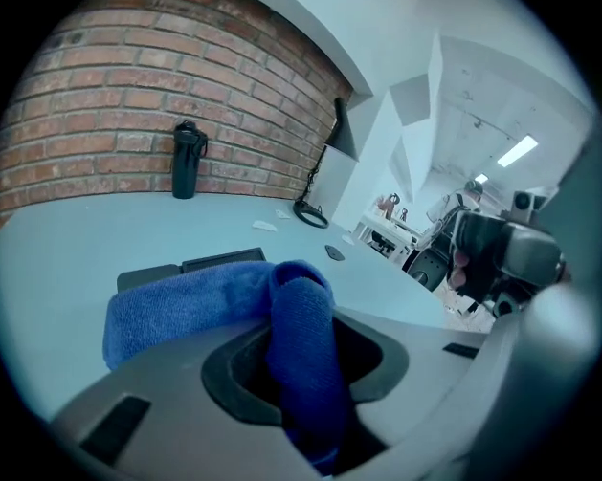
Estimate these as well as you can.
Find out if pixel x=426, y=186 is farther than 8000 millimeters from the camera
No

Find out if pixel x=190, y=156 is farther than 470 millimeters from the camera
No

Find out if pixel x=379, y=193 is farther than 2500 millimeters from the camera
No

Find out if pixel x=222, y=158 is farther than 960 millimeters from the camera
No

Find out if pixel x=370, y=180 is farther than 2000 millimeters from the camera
No

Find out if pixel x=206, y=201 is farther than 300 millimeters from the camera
Yes

